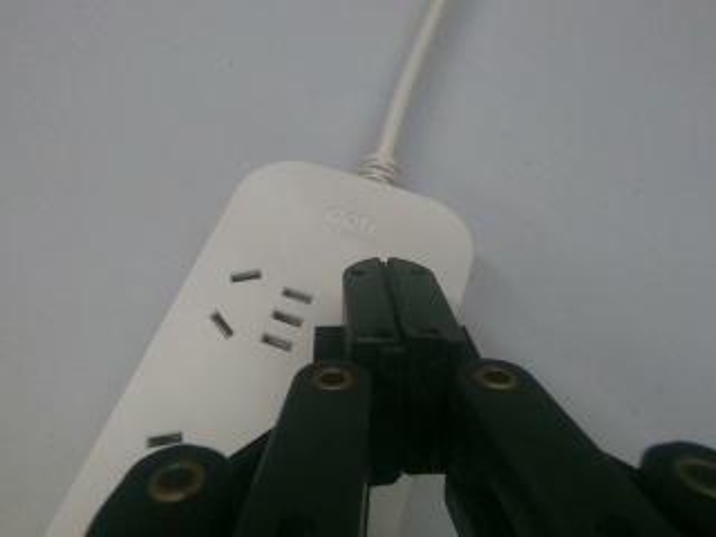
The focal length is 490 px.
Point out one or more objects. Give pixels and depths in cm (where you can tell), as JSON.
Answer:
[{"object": "power strip", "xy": [227, 379], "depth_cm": 11.4}, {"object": "cord", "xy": [406, 90]}]

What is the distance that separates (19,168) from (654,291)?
229 mm

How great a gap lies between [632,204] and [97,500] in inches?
7.46

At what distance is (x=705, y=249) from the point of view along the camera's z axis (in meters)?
0.175

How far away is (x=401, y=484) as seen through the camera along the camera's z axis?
0.090 metres

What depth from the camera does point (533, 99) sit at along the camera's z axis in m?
0.203

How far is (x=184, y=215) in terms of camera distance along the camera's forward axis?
0.554 ft

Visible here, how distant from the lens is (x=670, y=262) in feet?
0.562

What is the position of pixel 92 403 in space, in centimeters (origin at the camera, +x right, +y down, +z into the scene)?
(-7.8, 4.0, 13.8)

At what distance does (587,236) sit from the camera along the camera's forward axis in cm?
17.4

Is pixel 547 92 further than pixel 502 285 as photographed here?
Yes

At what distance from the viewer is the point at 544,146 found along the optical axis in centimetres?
19.2

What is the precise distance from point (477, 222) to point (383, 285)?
9.2cm

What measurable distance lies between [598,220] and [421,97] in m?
0.083

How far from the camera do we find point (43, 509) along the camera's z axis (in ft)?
0.411

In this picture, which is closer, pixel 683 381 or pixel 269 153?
pixel 683 381

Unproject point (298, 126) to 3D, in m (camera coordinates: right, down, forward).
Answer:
(-0.024, -0.056, 0.190)

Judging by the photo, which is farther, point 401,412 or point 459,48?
point 459,48
